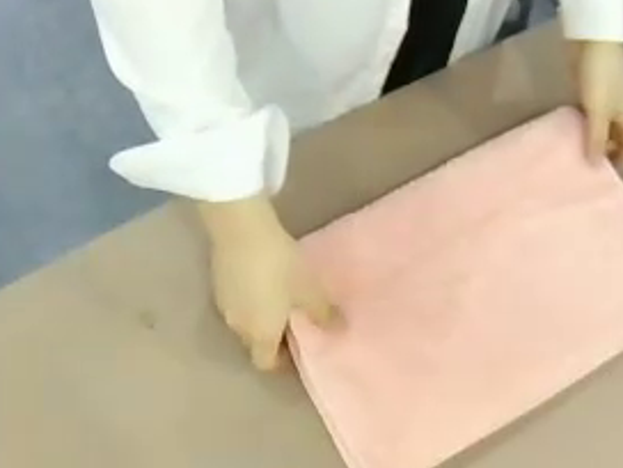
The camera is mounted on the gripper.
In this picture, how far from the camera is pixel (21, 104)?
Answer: 74.9 in.
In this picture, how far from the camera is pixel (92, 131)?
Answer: 74.1 in.
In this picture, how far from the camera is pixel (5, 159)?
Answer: 72.2 in.
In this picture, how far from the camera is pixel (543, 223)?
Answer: 32.9 in.
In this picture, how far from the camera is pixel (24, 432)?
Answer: 28.6 in.
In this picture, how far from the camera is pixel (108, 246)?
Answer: 31.9 in.
